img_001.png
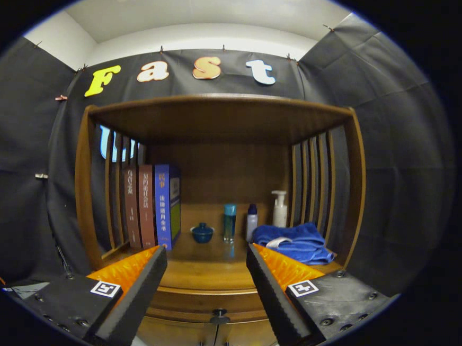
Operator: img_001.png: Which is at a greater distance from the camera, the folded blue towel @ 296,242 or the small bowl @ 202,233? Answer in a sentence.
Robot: Ranking the folded blue towel @ 296,242 and the small bowl @ 202,233 by depth, the farther comes out as the small bowl.
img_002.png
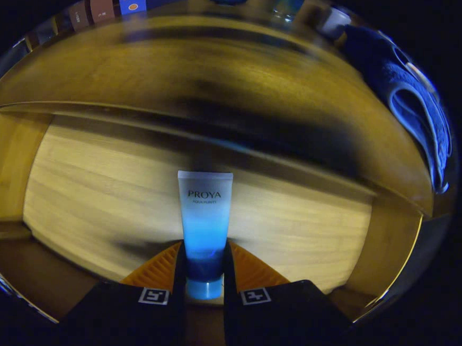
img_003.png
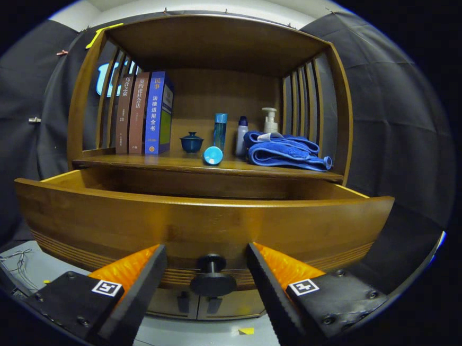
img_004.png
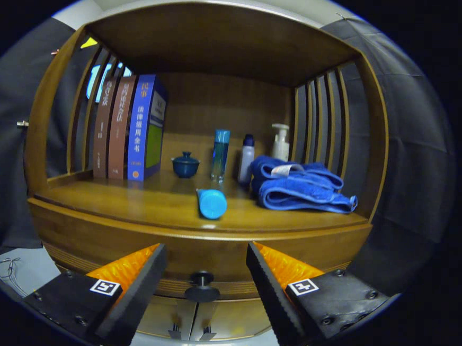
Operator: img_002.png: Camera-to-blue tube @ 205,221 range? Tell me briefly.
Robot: The blue tube @ 205,221 is at a depth of 10.7 centimetres.
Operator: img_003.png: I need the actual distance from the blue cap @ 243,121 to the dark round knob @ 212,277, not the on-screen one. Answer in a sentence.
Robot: The blue cap @ 243,121 and the dark round knob @ 212,277 are 47.9 centimetres apart.
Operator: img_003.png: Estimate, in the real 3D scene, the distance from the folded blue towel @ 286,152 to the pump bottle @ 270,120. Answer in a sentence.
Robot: The real-world distance between the folded blue towel @ 286,152 and the pump bottle @ 270,120 is approximately 24.2 centimetres.
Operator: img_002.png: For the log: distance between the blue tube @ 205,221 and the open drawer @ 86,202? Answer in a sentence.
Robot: The vector from the blue tube @ 205,221 to the open drawer @ 86,202 has a length of 10.7 centimetres.
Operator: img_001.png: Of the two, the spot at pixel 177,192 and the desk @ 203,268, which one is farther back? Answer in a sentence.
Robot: Between the spot at pixel 177,192 and the desk @ 203,268, the object deeper in the scene is the spot at pixel 177,192.
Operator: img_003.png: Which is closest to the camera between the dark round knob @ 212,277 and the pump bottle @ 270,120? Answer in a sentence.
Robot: Weighing the dark round knob @ 212,277 against the pump bottle @ 270,120 for camera distance, the nearer is the dark round knob.
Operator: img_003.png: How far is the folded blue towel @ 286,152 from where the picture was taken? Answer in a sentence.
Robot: The scene depth at the folded blue towel @ 286,152 is 32.5 centimetres.
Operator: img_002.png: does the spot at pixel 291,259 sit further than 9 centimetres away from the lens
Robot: Yes.
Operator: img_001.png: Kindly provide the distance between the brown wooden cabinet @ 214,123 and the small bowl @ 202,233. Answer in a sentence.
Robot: Taking depth into account, the brown wooden cabinet @ 214,123 and the small bowl @ 202,233 are 34.1 centimetres apart.
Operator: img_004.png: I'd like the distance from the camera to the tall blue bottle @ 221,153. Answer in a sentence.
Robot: The tall blue bottle @ 221,153 lies at roughly 41.0 centimetres from the camera.
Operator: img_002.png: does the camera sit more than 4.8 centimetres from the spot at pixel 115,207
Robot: Yes.
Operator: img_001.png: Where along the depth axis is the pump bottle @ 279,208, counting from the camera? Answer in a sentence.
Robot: The pump bottle @ 279,208 appears at a camera distance of 51.5 centimetres.
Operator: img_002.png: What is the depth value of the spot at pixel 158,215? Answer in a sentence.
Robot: By my estimate, the spot at pixel 158,215 is 11.9 centimetres from the camera.
